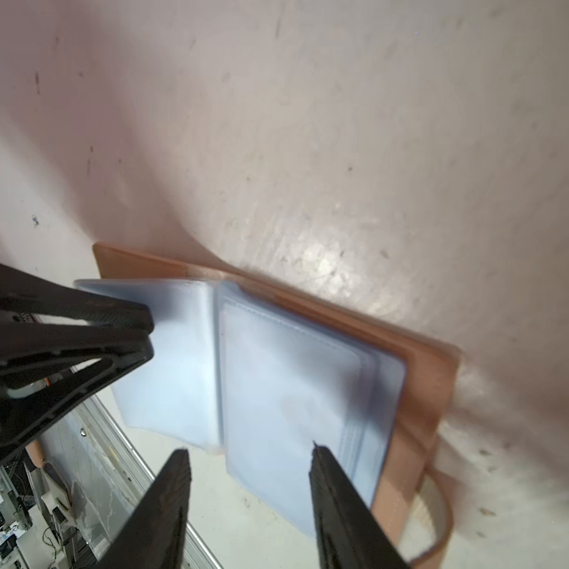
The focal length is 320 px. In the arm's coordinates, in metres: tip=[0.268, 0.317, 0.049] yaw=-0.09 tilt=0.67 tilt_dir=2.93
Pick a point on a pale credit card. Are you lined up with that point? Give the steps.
Pale credit card: pixel (289, 390)
Where the gripper would land, going straight down: (312, 399)
Offset right in the picture ≈ -0.010 m
Offset up in the picture ≈ -0.001 m
Picture right, in the arm's axes = (cos(yaw), sin(yaw)) = (cos(-0.09), sin(-0.09)) = (0.996, -0.090)
Picture up, in the arm's axes = (-sin(yaw), cos(yaw)) = (0.090, 0.996)
Move = offset right · picture right + offset up · picture up = -0.010 · (0.996, -0.090) + (-0.001) · (0.090, 0.996) = (-0.010, 0.000) m
Target = tip + move = (0.268, 0.317) + (-0.010, 0.000) = (0.258, 0.317) m
Length of the move = √((-0.010)² + 0.000²) = 0.010 m
Lined up (within 0.02 m)? 0.010 < 0.02, so yes
